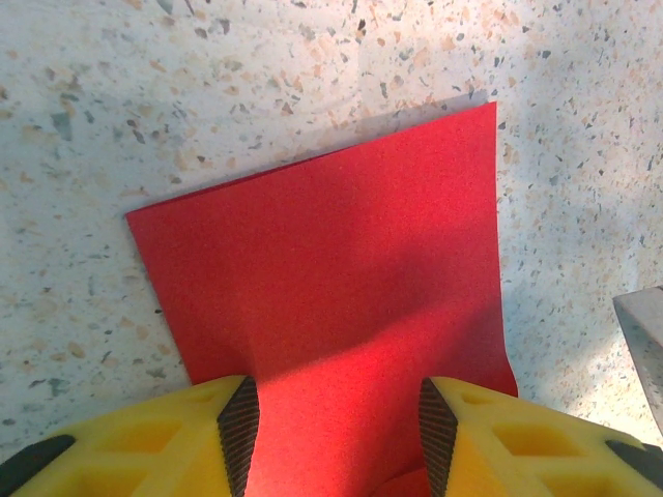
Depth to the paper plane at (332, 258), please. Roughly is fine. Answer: 10 centimetres
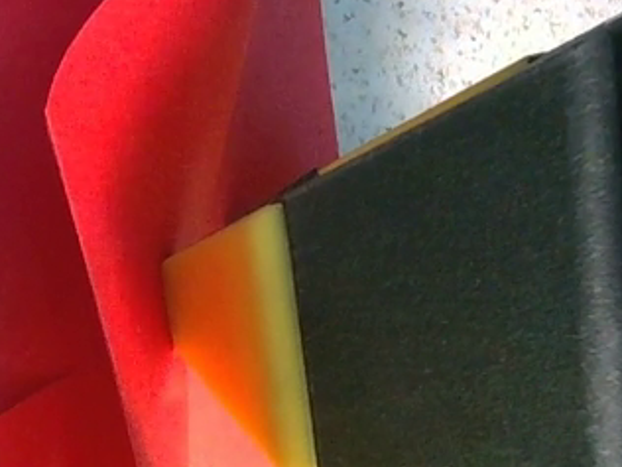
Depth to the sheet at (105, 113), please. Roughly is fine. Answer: 12 centimetres
